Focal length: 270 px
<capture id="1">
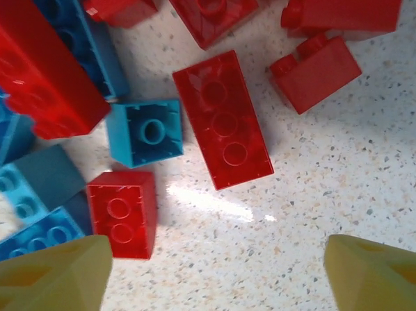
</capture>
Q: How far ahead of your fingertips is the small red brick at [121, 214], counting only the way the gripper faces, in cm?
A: 5.1
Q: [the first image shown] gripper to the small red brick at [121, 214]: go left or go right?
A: left
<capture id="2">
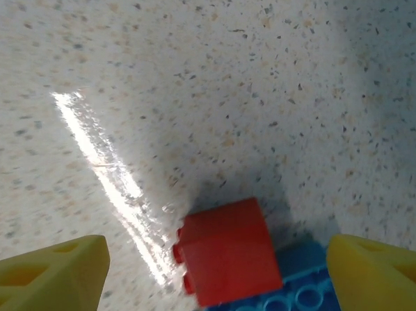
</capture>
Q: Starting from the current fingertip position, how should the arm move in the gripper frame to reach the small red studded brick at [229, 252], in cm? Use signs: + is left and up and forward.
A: (-0.5, -1.7, 1.4)
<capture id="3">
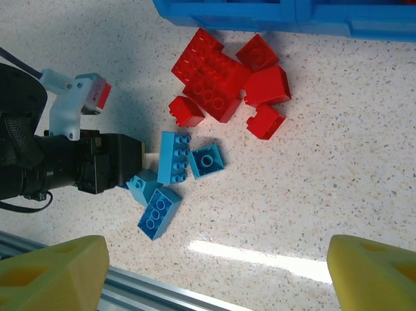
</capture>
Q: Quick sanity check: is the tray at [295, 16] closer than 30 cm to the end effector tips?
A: yes
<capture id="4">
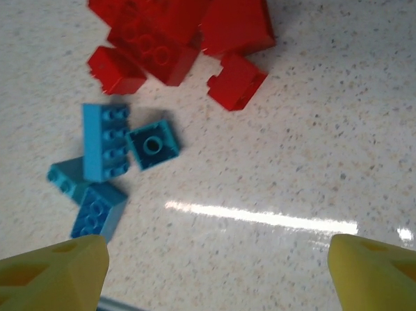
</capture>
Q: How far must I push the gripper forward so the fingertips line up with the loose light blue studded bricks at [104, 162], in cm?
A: 12.5
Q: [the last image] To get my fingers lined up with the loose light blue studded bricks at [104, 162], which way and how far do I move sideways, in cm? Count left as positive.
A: 9.1
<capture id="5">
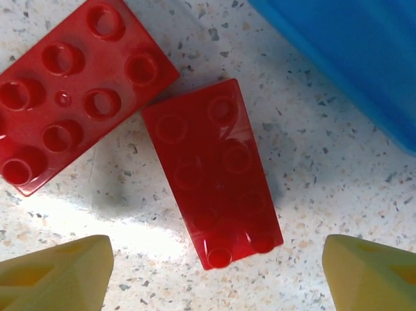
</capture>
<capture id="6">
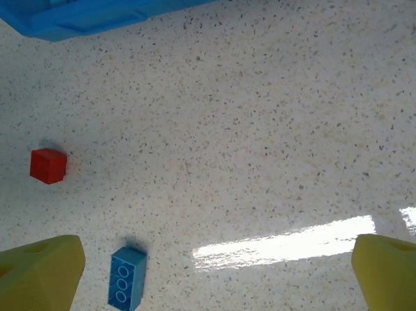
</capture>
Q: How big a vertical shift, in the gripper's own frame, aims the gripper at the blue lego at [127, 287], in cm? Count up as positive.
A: -19.4
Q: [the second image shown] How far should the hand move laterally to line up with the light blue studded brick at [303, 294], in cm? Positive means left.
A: -4.2
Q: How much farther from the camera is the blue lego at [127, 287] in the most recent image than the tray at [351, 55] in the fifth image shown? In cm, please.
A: 22.6
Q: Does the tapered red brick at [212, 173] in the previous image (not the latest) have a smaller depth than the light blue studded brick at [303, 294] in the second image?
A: yes
